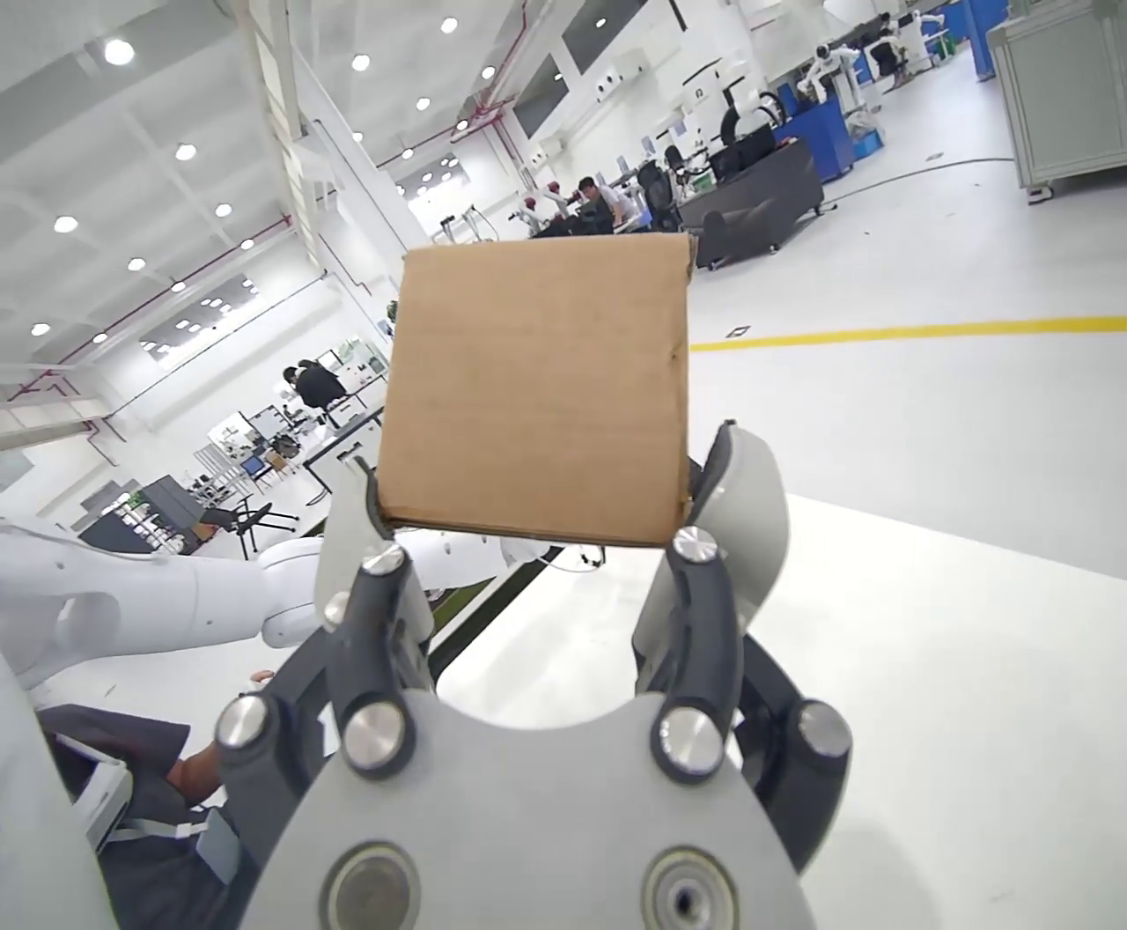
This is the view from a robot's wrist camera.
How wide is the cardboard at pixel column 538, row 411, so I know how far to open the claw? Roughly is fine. 7 cm
